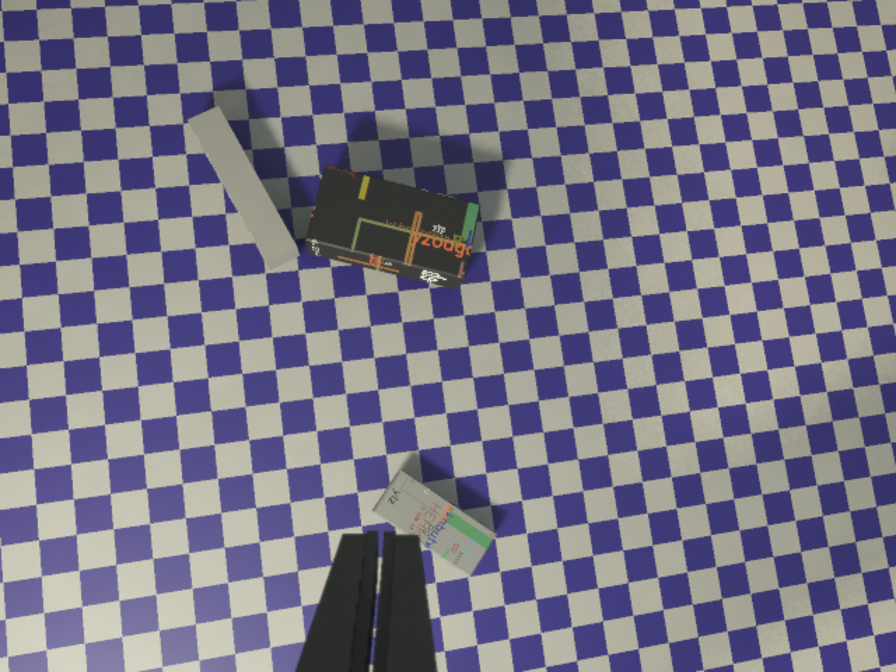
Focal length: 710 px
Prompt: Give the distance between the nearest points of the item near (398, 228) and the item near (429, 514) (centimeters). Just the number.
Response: 9

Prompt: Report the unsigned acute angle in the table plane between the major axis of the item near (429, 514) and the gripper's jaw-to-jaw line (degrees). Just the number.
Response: 32

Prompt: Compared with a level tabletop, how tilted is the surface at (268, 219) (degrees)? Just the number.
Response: 0

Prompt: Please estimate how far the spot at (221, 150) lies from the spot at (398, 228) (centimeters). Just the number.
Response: 9

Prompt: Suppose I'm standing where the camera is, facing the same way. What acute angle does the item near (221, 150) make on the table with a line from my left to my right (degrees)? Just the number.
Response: 60

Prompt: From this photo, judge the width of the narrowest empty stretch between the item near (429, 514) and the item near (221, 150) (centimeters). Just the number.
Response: 11

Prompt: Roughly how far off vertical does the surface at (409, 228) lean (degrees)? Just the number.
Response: 90

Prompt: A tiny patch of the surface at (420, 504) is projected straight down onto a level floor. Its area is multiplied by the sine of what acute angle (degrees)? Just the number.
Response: 90

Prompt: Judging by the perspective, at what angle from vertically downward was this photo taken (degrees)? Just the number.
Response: 11

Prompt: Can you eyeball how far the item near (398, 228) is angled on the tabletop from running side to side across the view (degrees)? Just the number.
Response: 12

